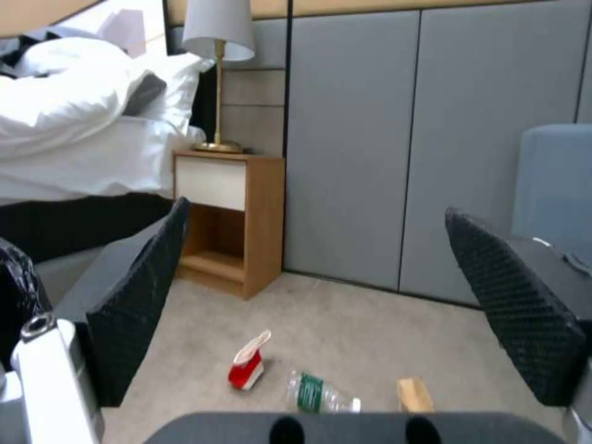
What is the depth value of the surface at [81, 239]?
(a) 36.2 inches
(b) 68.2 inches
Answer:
(a) 36.2 inches
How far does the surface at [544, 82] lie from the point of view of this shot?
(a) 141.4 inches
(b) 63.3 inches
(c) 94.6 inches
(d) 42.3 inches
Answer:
(d) 42.3 inches
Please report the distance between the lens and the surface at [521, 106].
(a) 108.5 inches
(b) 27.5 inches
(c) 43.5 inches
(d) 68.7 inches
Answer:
(c) 43.5 inches
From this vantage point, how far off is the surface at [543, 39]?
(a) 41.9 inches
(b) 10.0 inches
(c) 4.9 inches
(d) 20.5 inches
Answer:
(a) 41.9 inches
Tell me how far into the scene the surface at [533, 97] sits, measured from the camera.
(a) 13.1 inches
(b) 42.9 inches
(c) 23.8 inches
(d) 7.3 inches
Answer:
(b) 42.9 inches
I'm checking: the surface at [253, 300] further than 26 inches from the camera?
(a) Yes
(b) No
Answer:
(a) Yes
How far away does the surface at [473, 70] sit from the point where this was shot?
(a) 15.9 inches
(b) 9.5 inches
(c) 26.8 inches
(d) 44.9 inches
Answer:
(d) 44.9 inches
